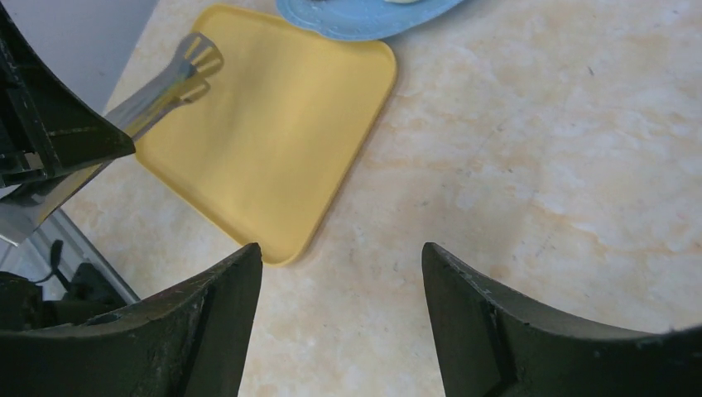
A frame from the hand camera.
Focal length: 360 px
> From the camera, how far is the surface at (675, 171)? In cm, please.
20.8
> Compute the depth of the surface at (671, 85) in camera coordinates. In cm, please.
21.8
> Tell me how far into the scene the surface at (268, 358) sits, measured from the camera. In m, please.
0.306
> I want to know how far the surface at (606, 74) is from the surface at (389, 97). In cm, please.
15.6
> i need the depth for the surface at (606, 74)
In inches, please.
9.3
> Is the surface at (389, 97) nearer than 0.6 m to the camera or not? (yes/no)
Yes
